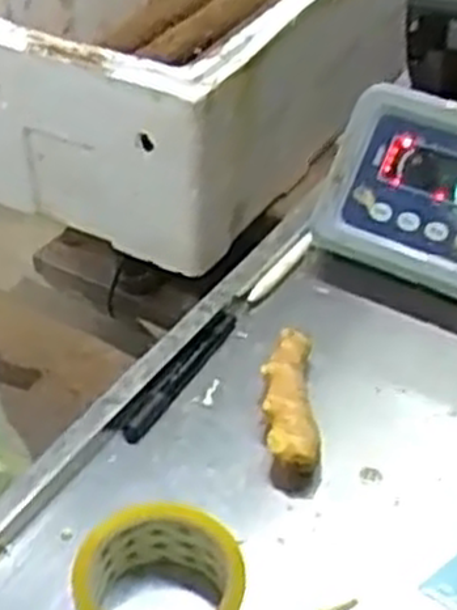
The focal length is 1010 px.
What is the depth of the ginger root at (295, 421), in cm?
70.0
